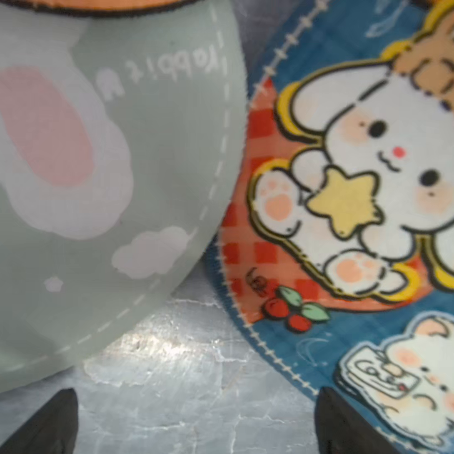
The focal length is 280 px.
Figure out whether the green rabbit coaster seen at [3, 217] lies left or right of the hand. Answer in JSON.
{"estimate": "left"}
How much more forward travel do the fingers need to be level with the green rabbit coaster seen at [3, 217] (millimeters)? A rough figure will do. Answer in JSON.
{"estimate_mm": 17}
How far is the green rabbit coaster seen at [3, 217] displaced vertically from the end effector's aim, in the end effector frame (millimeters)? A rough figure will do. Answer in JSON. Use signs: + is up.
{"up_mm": 57}
